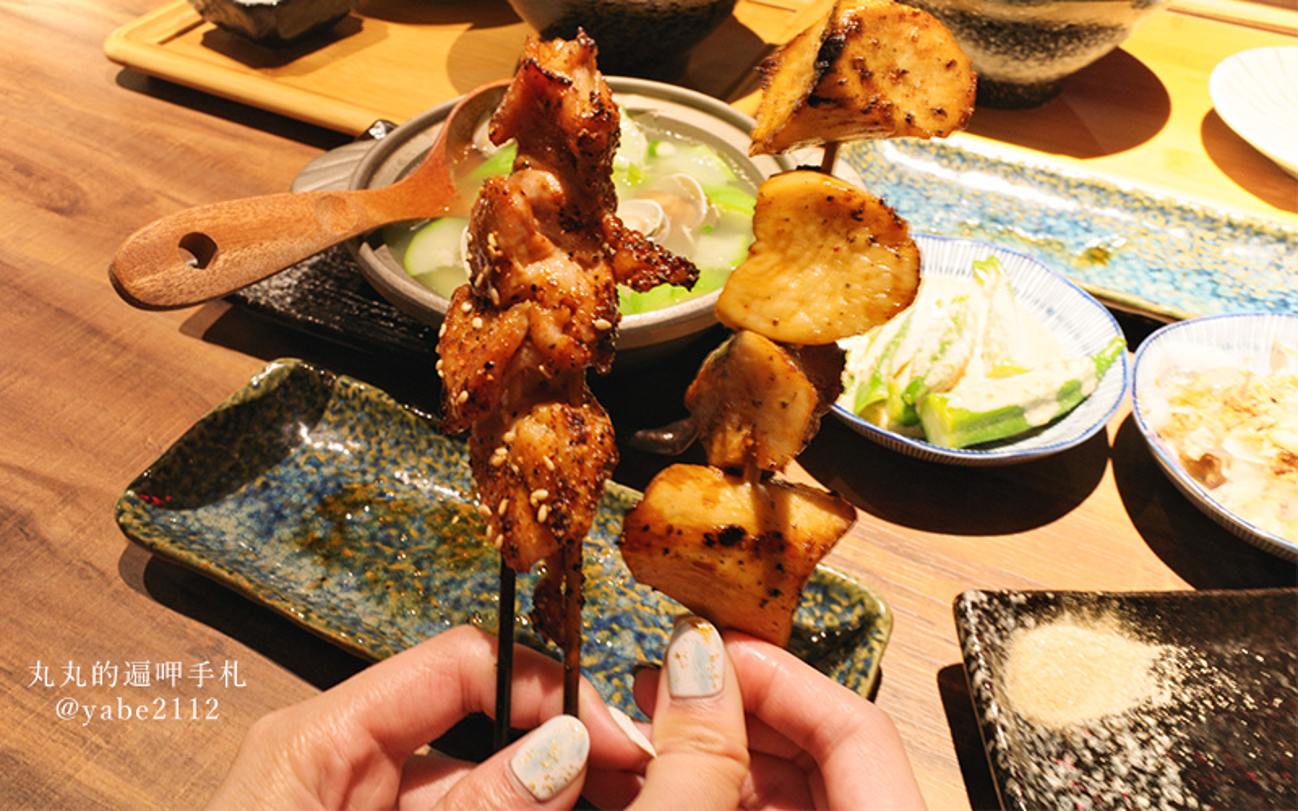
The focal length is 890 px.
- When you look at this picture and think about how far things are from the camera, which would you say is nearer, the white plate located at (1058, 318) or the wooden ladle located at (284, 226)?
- the wooden ladle
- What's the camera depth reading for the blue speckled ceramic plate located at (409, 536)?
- 10.5 inches
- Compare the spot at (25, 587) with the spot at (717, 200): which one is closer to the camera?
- the spot at (25, 587)
